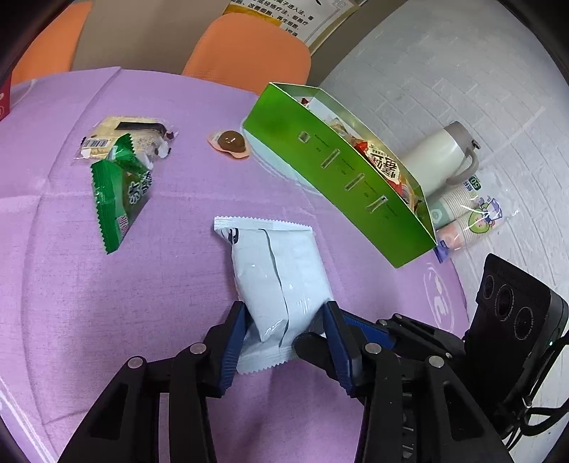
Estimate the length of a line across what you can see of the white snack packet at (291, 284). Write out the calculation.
Physical span ≈ 5.3 cm
Edge pixels: (238, 293), (327, 279)
Span in the image = sqrt((327 - 238)^2 + (293 - 279)^2) = 90 px
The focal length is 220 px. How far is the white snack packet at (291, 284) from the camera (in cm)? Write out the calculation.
Depth = focal length * physical span / span in the image = 220 * 5.3 / 90 = 13.0 cm
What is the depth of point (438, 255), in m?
0.43
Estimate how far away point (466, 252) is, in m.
0.44
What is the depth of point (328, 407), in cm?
12.7
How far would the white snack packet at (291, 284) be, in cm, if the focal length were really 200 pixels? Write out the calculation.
Depth = focal length * physical span / span in the image = 200 * 5.3 / 90 = 11.8 cm
